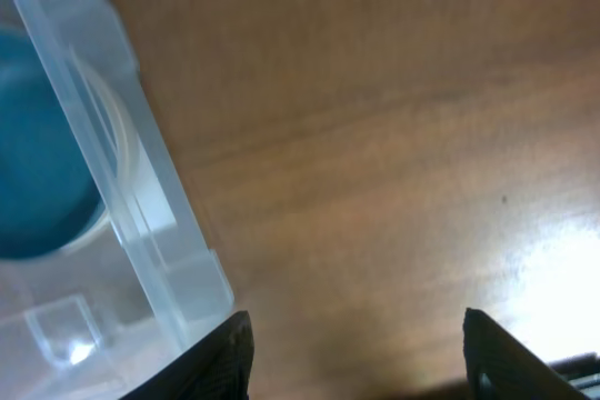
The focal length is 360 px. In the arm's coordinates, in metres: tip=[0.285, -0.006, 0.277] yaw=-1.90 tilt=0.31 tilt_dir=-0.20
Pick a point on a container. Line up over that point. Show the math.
Container: pixel (110, 303)
Going straight down, the gripper lands at: (363, 197)
Offset right in the image ≈ -0.293 m
Offset up in the image ≈ -0.126 m
Image right, in the arm's axes = (cos(yaw), sin(yaw)) = (cos(-1.90), sin(-1.90)) = (-0.323, -0.946)
Image up, in the arm's axes = (-sin(yaw), cos(yaw)) = (0.946, -0.323)
Move = offset right × image right + offset up × image up = -0.293 × (-0.323, -0.946) + (-0.126) × (0.946, -0.323) = (-0.025, 0.318) m
Goal = tip + move = (0.285, -0.006) + (-0.025, 0.318) = (0.260, 0.312) m
Length of the move = √((-0.025)² + 0.318²) = 0.319 m
Lined up before the move (within 0.02 m)? 0.319 ≥ 0.02, so no
